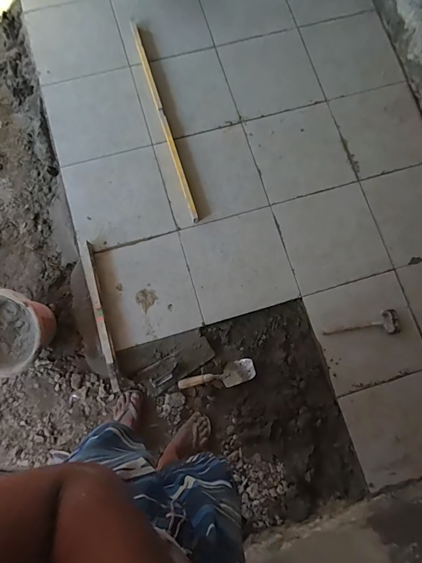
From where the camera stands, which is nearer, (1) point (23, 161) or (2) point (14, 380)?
(2) point (14, 380)

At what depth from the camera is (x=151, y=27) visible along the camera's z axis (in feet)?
5.302

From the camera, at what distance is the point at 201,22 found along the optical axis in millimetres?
1608

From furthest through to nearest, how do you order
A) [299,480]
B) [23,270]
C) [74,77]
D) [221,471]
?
[74,77] > [23,270] > [299,480] > [221,471]

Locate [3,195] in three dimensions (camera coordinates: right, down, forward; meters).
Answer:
(-0.895, -0.373, 1.468)

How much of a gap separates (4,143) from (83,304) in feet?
2.852

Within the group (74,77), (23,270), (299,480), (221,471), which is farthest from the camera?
(74,77)

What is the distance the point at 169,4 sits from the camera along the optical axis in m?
1.630

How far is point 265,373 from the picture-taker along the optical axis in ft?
4.311

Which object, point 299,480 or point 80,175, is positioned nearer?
point 299,480

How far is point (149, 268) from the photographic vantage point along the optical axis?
4.452 feet

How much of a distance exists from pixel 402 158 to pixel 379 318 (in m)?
0.735

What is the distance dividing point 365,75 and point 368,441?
5.103 feet

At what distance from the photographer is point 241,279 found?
1.371 meters

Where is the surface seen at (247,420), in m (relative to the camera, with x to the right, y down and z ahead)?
(0.139, 0.533, 1.304)

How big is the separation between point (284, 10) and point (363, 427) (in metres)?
1.901

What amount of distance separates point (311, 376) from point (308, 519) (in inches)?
19.66

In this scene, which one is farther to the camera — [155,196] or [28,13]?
[28,13]

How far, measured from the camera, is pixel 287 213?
1.408 meters

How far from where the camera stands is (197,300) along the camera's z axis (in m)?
1.344

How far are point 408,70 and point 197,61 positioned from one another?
38.19 inches

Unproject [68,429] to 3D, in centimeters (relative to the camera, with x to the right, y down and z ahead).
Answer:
(-54.9, 56.9, 131.1)

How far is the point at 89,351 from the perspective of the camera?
1313 mm
